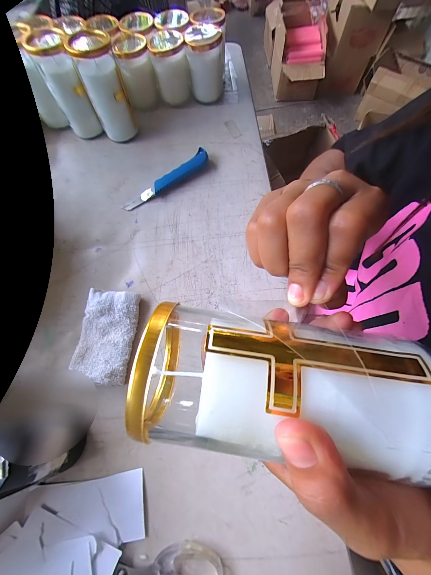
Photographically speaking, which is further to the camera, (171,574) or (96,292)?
(96,292)

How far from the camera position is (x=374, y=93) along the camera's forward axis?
1387 mm

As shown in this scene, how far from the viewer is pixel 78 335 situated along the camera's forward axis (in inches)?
13.15

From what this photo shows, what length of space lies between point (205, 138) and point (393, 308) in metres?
0.441

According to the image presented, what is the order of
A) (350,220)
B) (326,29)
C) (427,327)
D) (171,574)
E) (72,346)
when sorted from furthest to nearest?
(326,29) > (72,346) > (171,574) > (427,327) > (350,220)

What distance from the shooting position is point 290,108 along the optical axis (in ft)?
5.139

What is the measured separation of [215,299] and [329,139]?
2.100 feet

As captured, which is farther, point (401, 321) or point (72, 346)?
point (72, 346)

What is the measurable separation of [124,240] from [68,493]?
334mm

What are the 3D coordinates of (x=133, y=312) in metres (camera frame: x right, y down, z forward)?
(-0.115, 0.035, 0.326)

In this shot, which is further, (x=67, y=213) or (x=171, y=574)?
(x=67, y=213)

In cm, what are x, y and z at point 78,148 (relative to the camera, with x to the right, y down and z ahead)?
(-27.9, -28.3, 47.5)

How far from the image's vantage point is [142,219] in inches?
15.93

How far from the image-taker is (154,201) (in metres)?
0.416

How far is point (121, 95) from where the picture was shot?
41.5 cm

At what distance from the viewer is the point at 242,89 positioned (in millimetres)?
512

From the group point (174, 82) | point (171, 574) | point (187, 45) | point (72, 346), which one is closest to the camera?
point (171, 574)

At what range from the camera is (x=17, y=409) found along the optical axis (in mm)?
292

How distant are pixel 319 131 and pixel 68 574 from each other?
0.915 meters

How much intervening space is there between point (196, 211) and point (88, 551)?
43.7 cm

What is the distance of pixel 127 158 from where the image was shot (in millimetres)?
458

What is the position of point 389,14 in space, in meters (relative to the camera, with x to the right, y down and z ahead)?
(0.955, -1.491, 1.283)

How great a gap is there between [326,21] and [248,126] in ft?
5.763
